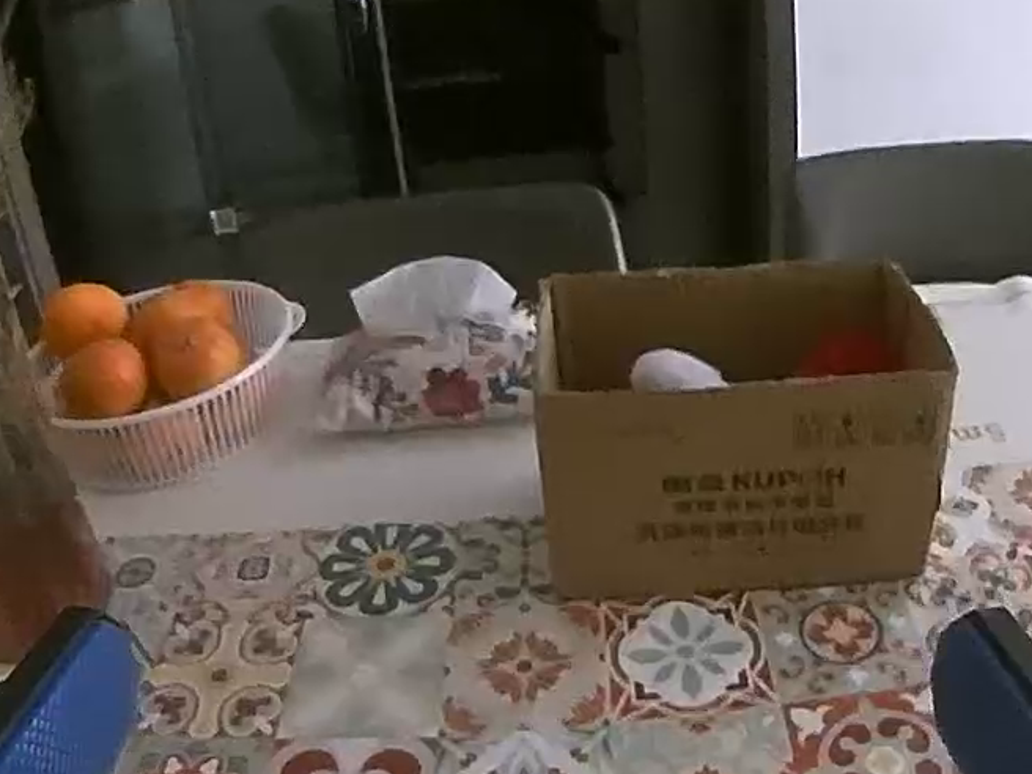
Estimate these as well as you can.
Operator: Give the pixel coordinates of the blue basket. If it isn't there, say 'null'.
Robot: null
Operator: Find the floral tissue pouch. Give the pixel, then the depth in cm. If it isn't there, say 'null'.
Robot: 428,359, 76.1 centimeters
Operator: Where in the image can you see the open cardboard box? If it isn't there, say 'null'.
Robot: 743,469
